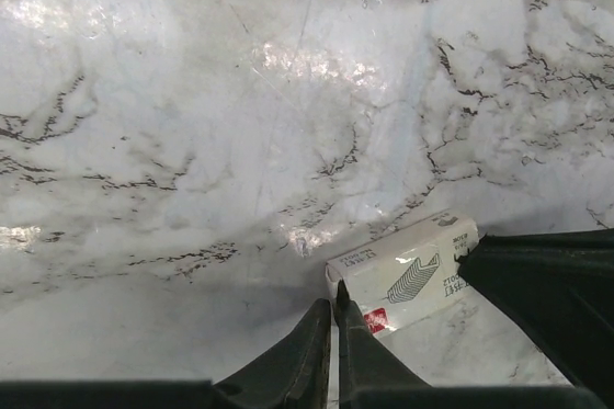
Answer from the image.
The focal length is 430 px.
Figure out whether the box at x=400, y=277 lies left or right of the hand. Right.
